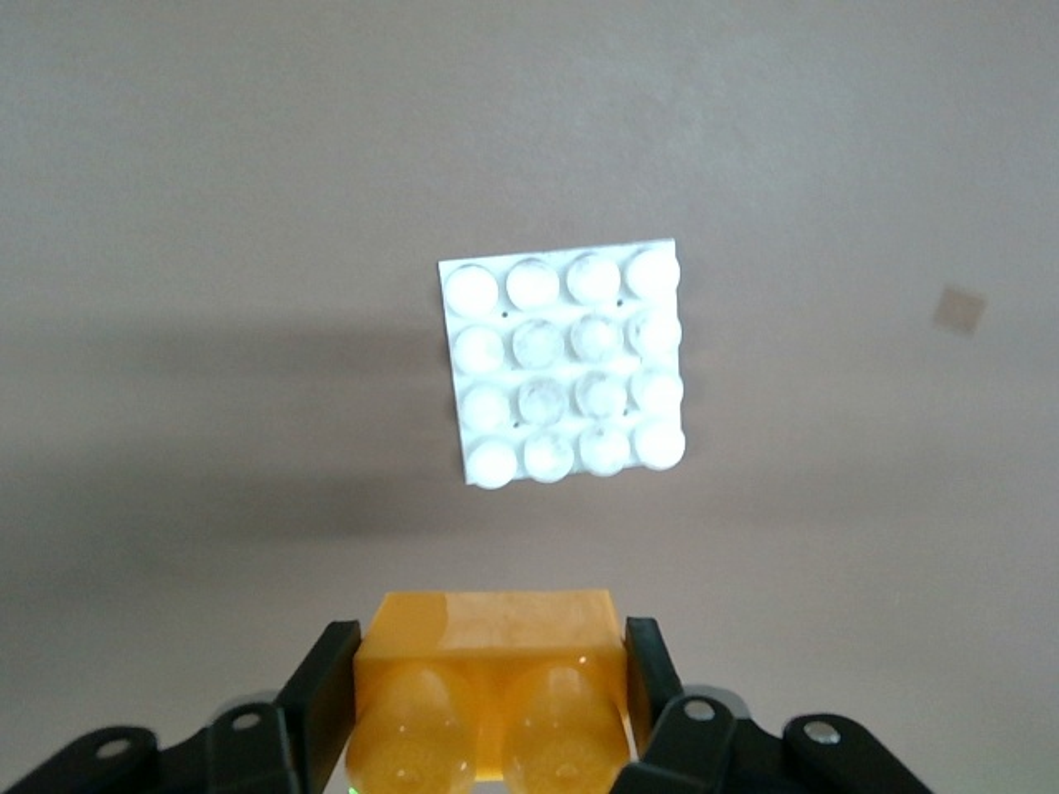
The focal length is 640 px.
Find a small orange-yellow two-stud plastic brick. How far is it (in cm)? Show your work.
Location: (480, 685)
Edges: (356, 692), (624, 692)
Apparent span = 624 − 356 = 268 px
True span ≈ 6.1 cm
Distance = focal length × true span / apparent span = 640 × 6.1 / 268 = 14.6 cm
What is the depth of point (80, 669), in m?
0.390
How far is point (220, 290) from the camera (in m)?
0.336
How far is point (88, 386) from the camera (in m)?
0.344
